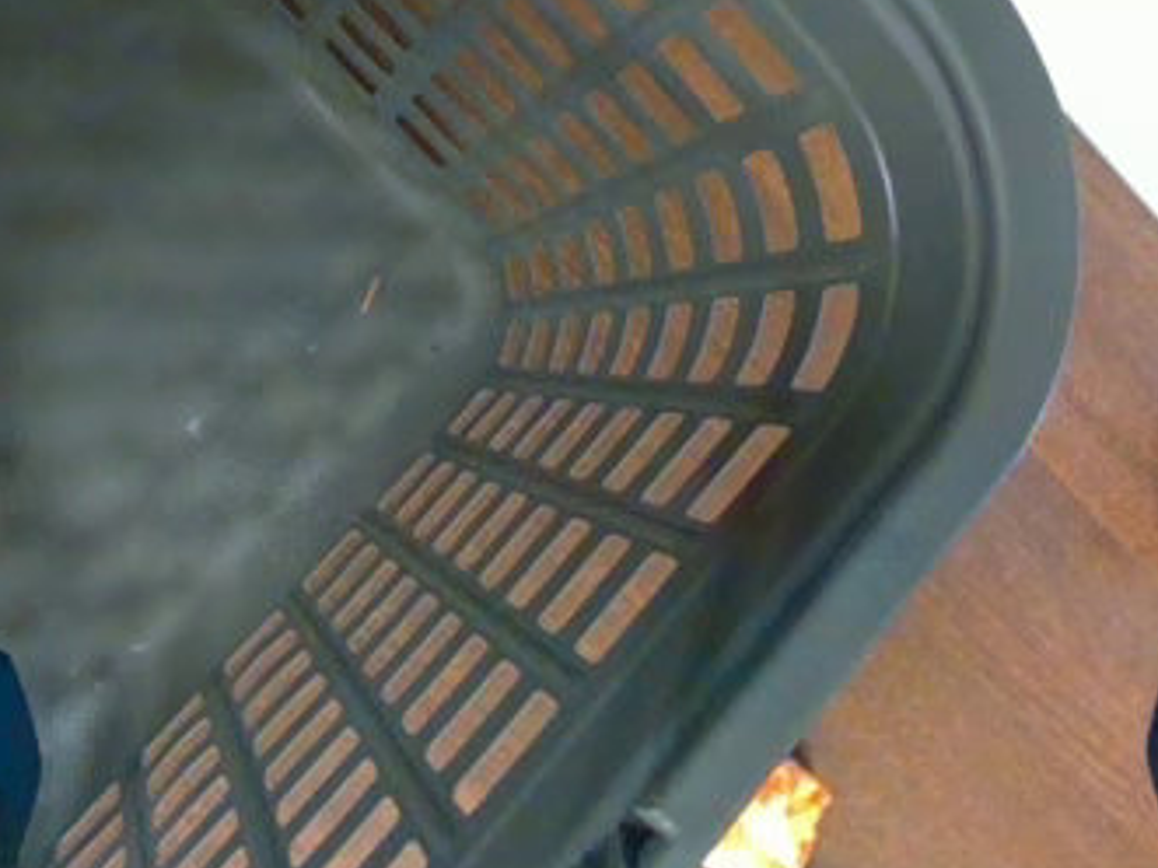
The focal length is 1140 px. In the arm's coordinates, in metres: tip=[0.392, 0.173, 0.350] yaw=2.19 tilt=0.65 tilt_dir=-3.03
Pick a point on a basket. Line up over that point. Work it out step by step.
Basket: pixel (274, 166)
Going straight down, the gripper lands at: (271, 484)
Offset right in the picture ≈ -0.004 m
Offset up in the picture ≈ 0.116 m
Picture right, in the arm's axes = (cos(yaw), sin(yaw)) = (cos(2.19), sin(2.19)) = (-0.580, 0.814)
Picture up, in the arm's axes = (-sin(yaw), cos(yaw)) = (-0.814, -0.580)
Move = offset right · picture right + offset up · picture up = -0.004 · (-0.580, 0.814) + 0.116 · (-0.814, -0.580) = (-0.092, -0.071) m
Goal = tip + move = (0.392, 0.173) + (-0.092, -0.071) = (0.300, 0.102) m
Distance to move = √((-0.092)² + (-0.071)²) = 0.116 m
Lined up before moving (within 0.02 m)? 0.116 ≥ 0.02, so no
